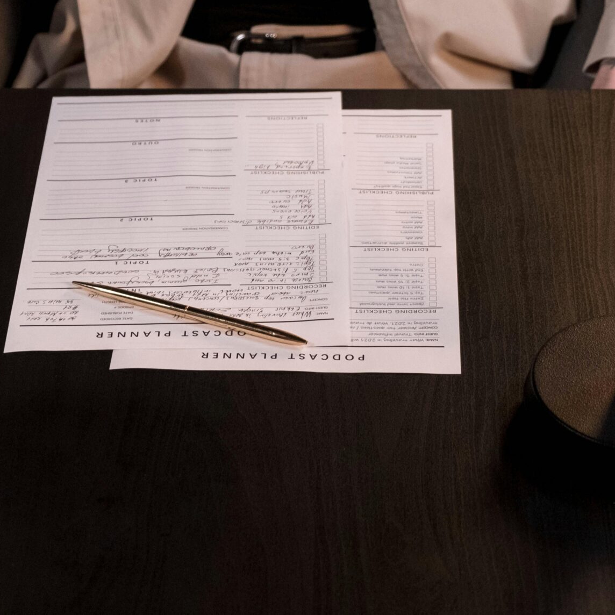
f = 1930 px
(1) What's the actual width across the handwritten note on paper at pixel (x=186, y=219)?
Solution: about 22 cm
(2) I'd like the real length of the gold ballpoint pen, please.
Solution: about 15 cm
(3) distance camera the handwritten note on paper at pixel (x=186, y=219)
Solution: about 128 cm
